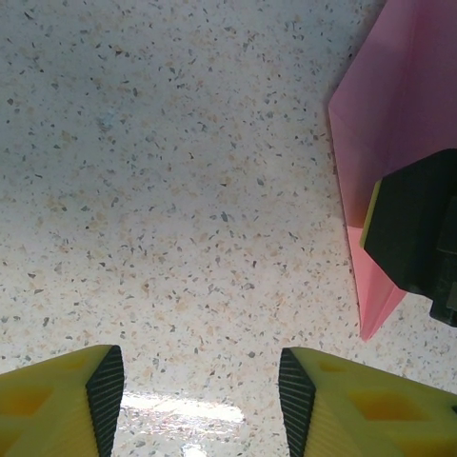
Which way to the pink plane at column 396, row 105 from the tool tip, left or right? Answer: Confirmed: right.
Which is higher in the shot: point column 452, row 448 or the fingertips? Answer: In the shot, the fingertips appear higher than point column 452, row 448.
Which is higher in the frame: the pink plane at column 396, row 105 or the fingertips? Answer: The pink plane at column 396, row 105 is higher in the frame.
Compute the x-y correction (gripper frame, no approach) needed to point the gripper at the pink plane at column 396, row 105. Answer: Move the gripper 112 mm to the right and 39 mm up.
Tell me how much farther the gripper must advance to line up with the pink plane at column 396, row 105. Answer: 157 mm or so.
